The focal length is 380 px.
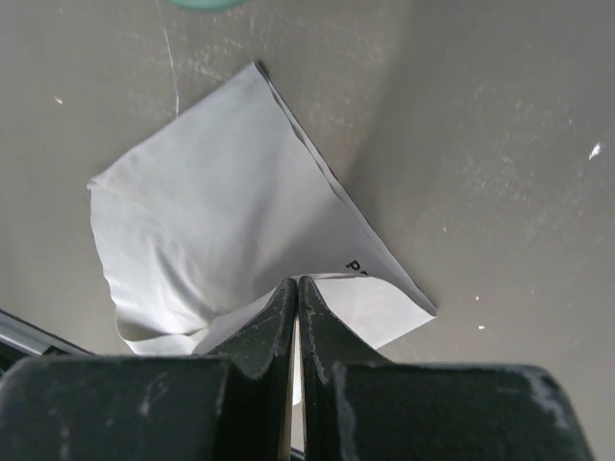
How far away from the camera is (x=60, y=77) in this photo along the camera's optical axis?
0.689 feet

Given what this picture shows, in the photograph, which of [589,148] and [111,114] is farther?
[111,114]

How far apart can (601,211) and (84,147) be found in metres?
0.280

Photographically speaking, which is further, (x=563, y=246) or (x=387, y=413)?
(x=563, y=246)

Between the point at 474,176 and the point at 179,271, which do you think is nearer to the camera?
the point at 474,176

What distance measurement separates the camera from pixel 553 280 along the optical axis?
0.189 metres

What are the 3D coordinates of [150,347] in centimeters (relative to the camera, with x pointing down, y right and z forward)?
(9.3, -12.8, 30.6)

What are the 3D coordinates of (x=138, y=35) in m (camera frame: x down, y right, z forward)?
(-0.099, -0.084, 0.186)

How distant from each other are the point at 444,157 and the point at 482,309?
9.0 centimetres

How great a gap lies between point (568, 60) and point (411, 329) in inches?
6.05

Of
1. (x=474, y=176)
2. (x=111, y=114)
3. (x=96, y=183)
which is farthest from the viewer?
(x=96, y=183)

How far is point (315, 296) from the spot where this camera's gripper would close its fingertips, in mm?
32

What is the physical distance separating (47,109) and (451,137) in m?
0.229

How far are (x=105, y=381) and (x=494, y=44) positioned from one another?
17.3 cm

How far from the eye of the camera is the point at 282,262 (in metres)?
0.229

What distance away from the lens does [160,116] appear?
20.5 cm

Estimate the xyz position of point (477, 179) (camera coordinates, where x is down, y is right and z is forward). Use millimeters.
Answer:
(-26, 79, 175)

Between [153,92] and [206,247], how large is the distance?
3.74 inches

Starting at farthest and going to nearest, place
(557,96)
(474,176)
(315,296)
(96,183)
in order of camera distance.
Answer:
(96,183)
(474,176)
(557,96)
(315,296)

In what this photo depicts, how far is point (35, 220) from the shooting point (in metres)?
0.272

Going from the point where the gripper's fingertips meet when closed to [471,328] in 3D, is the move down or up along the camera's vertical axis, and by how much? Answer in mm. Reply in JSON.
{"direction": "down", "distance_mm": 35}

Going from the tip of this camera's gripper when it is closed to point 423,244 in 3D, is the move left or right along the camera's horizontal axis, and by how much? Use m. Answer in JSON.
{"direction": "right", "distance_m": 0.065}

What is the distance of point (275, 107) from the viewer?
18.5 centimetres

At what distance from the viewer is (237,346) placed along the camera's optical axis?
8.1cm

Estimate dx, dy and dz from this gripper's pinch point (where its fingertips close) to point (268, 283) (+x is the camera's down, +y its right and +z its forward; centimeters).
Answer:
(1.2, -2.1, 9.2)

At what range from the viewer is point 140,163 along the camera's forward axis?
0.223 m

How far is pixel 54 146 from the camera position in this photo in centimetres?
23.5
